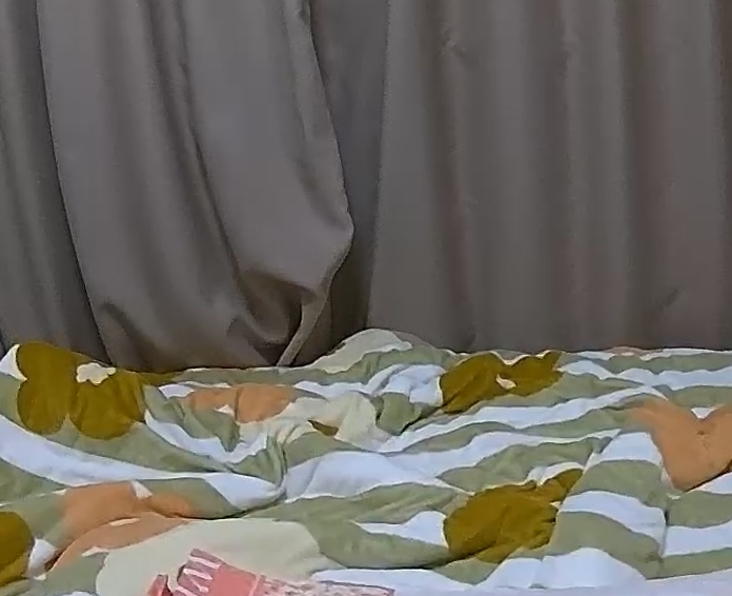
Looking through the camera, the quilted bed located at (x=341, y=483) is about 1.09 metres away.
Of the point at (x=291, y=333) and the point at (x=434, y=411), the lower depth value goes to the point at (x=434, y=411).
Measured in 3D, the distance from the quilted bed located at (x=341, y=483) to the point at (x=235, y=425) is 0.25 metres.
